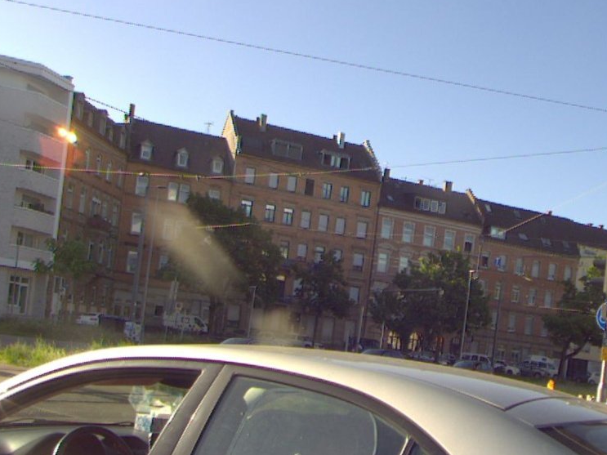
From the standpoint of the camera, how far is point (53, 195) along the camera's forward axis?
6639cm

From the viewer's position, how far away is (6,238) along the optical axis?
206ft

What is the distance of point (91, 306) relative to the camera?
7474cm

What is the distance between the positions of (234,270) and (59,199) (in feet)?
49.9

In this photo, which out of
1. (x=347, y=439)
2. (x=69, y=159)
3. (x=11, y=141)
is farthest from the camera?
(x=69, y=159)

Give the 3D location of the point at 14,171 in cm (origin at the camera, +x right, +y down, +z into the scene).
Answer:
(-2145, -373, 6341)

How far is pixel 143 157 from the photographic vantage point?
81.6 meters

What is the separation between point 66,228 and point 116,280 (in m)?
11.7

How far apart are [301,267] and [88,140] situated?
2085 centimetres

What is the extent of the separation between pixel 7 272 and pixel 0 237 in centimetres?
265

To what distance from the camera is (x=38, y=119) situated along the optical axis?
2541 inches

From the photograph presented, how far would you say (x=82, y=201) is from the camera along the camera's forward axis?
71939 millimetres

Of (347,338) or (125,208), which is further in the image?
(125,208)

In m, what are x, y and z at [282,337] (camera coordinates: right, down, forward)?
(-1.85, 9.65, 72.35)

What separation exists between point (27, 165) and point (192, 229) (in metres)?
14.0

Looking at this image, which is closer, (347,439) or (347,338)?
(347,439)

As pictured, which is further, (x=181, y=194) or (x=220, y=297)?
(x=181, y=194)

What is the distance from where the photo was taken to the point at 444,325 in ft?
250

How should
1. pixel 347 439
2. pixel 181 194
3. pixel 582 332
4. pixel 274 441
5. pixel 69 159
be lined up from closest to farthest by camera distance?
pixel 347 439 < pixel 274 441 < pixel 69 159 < pixel 582 332 < pixel 181 194

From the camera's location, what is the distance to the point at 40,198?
218 ft

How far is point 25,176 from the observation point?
63.6m

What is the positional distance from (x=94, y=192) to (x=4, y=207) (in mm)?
11689

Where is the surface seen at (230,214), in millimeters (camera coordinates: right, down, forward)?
(-5792, -781, 67188)
